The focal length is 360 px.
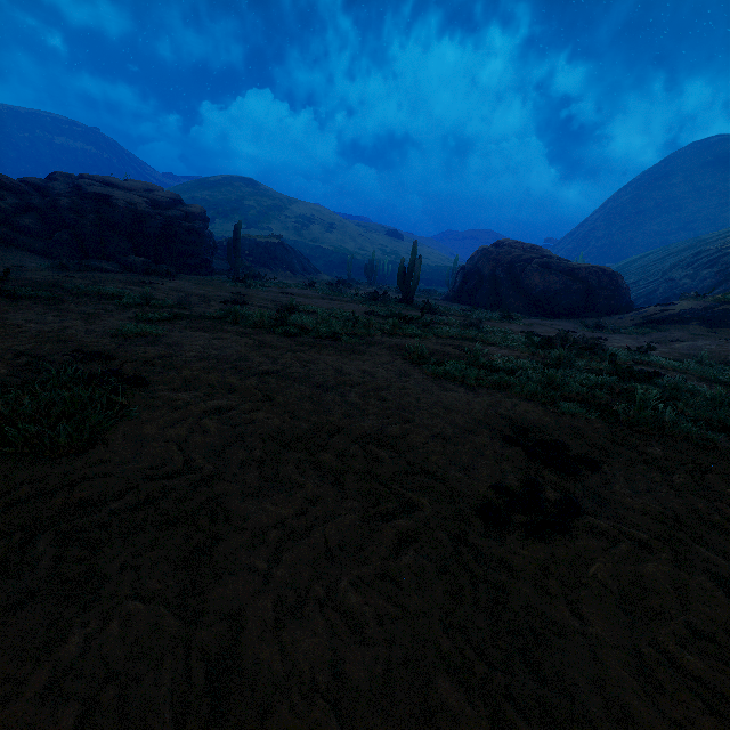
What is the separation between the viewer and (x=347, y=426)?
334cm

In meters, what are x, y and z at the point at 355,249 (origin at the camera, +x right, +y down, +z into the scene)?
(-1.87, -22.28, 70.25)

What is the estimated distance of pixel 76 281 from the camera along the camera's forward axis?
10.7 m

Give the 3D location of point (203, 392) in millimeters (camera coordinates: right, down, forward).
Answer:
(-1618, 280, 3658)

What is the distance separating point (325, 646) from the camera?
135cm

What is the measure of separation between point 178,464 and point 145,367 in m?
2.35

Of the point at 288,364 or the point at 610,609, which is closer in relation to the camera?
the point at 610,609

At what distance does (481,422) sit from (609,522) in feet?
5.26

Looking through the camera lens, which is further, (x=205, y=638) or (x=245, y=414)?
(x=245, y=414)

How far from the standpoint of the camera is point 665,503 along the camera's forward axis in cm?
271

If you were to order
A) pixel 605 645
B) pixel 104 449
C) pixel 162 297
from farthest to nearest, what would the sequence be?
pixel 162 297 > pixel 104 449 > pixel 605 645

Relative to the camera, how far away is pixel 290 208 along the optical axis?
75.9 meters

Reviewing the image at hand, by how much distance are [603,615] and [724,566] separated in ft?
3.46

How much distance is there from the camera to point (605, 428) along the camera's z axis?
4152mm

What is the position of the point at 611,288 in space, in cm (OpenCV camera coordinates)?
(1386, -432, 2048)

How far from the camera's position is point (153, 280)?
1387 centimetres

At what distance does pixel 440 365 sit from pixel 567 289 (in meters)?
18.5

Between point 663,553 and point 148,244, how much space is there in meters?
21.8

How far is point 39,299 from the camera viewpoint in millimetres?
7539

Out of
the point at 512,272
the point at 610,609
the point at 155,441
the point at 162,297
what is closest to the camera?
the point at 610,609

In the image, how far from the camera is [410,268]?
17.2m

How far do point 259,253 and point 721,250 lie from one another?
45.6m
